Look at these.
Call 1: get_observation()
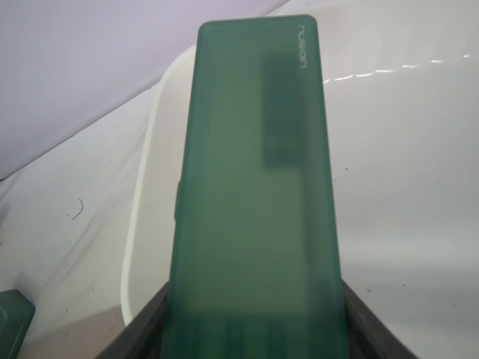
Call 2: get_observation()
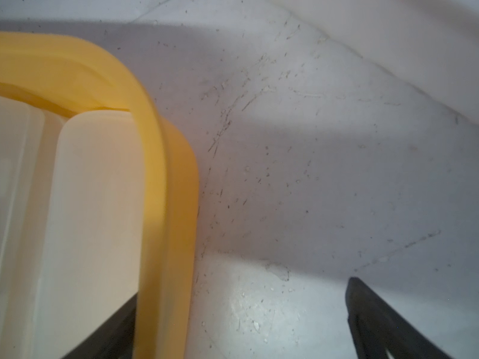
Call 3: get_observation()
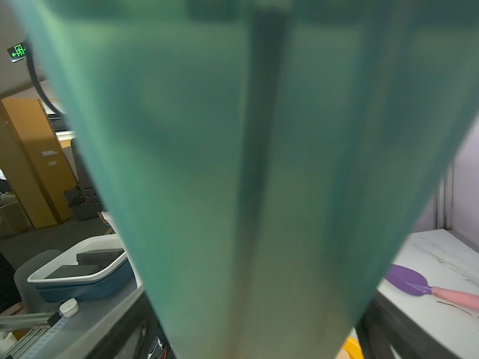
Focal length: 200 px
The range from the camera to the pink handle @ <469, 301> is 35.7 cm.
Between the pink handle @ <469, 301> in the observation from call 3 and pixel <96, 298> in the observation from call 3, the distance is 102.0 cm.
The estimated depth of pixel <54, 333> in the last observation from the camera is 65.6 cm.
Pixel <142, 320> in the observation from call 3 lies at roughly 8.5 cm from the camera.
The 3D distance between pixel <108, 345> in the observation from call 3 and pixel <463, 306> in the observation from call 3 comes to 59.6 cm.
